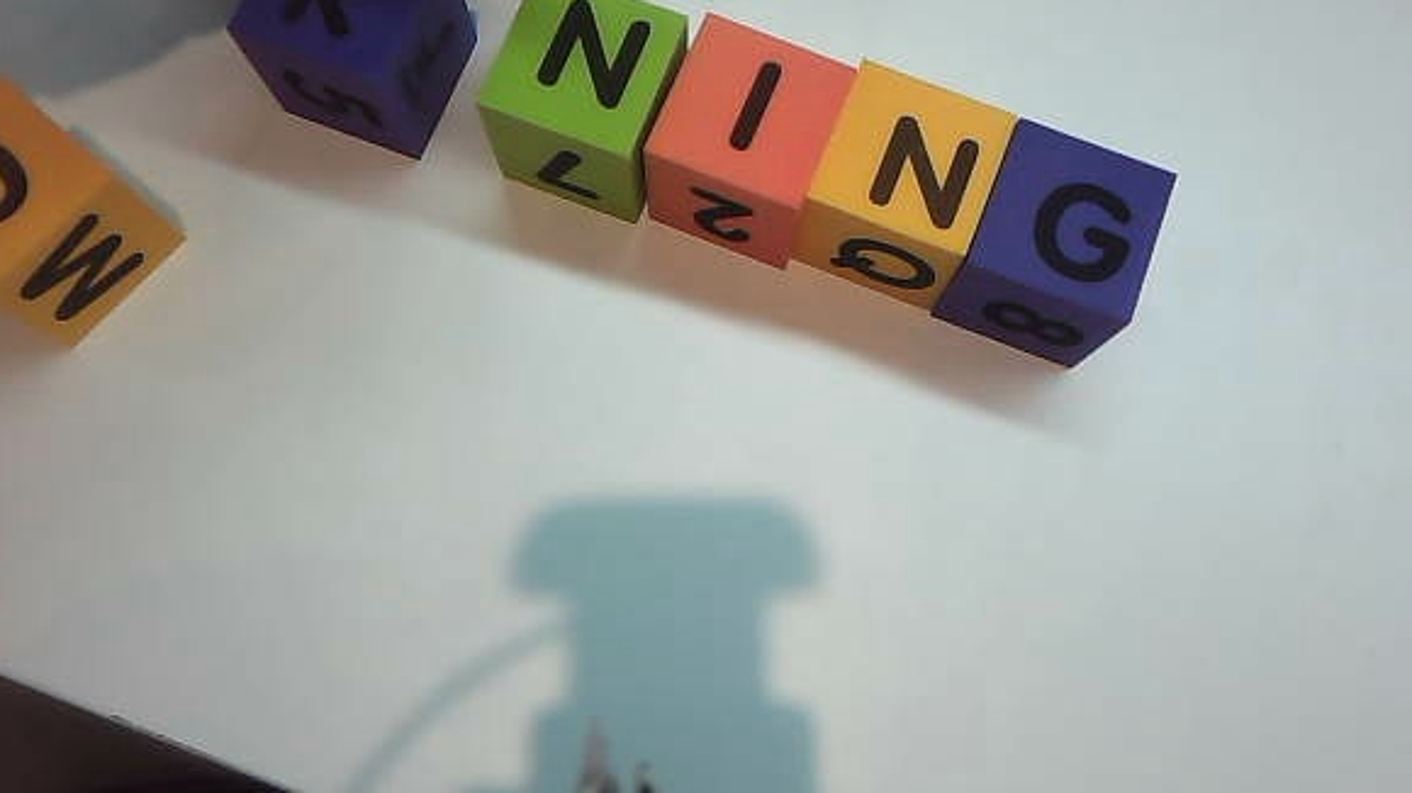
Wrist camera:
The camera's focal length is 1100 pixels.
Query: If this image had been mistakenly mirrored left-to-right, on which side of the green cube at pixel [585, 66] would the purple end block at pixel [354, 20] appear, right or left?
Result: right
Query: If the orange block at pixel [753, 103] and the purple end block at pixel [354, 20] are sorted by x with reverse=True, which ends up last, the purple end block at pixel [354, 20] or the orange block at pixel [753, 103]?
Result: the purple end block
